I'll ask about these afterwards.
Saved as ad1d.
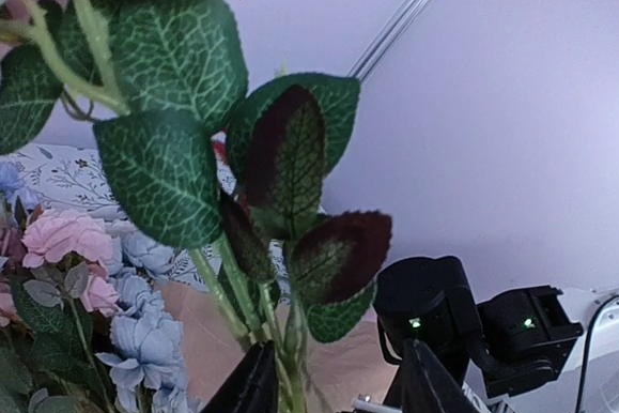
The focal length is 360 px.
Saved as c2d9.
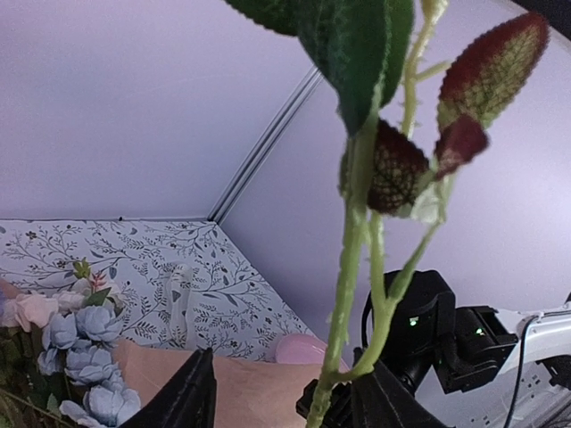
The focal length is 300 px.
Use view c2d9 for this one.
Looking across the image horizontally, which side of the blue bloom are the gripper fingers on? right
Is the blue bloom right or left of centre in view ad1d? left
